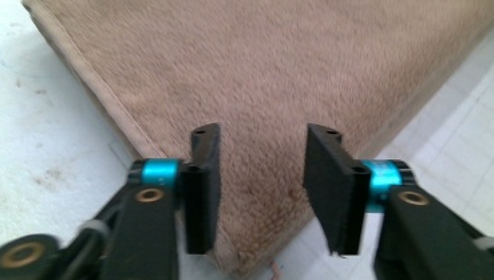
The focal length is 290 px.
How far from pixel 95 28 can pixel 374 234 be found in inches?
6.65

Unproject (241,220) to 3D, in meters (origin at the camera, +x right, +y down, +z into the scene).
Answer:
(-0.002, 0.028, 0.101)

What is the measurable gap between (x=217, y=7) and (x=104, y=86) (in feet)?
0.278

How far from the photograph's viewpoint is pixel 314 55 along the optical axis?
0.531 ft

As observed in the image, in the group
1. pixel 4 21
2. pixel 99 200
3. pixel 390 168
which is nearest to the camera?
pixel 390 168

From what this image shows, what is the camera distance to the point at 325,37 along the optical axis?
17.2 cm

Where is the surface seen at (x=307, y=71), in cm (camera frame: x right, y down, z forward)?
(3.2, -3.6, 15.4)

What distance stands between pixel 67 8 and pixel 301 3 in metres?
0.139

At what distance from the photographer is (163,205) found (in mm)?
65

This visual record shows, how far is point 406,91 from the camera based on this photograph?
158mm

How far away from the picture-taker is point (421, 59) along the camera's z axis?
16.9cm

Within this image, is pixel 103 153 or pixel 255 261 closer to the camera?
pixel 255 261

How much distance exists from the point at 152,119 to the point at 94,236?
72 mm

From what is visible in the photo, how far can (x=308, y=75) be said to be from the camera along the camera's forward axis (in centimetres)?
15.2

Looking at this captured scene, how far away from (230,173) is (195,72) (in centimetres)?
6.3

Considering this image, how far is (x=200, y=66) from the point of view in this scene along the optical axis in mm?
147

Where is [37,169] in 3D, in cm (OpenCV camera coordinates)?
(-9.7, 1.4, 13.1)

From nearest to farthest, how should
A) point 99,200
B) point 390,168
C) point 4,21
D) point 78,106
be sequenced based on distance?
point 390,168, point 99,200, point 78,106, point 4,21

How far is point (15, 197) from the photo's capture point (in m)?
0.123

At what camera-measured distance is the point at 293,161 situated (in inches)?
4.21

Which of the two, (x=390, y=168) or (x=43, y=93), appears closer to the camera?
(x=390, y=168)

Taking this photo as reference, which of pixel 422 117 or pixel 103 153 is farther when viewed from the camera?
pixel 422 117

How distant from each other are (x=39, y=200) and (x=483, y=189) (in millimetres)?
220
